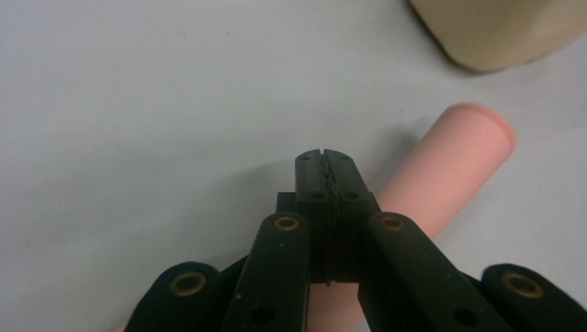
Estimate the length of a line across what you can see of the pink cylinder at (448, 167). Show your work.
Real size ≈ 2.5 cm
Edge pixels: (419, 144), (476, 190)
Size in pixels = √((476 - 419)² + (190 - 144)²) = 73 px
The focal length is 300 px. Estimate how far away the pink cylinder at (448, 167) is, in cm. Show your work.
Depth = focal length · real size / size in pixels = 300 · 2.5 / 73 = 10.3 cm
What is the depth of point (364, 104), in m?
0.151
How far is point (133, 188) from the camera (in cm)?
12.1
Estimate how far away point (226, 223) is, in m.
0.120
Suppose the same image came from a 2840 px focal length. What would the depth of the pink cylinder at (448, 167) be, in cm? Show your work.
Depth = focal length · real size / size in pixels = 2840 · 2.5 / 73 = 97.3 cm
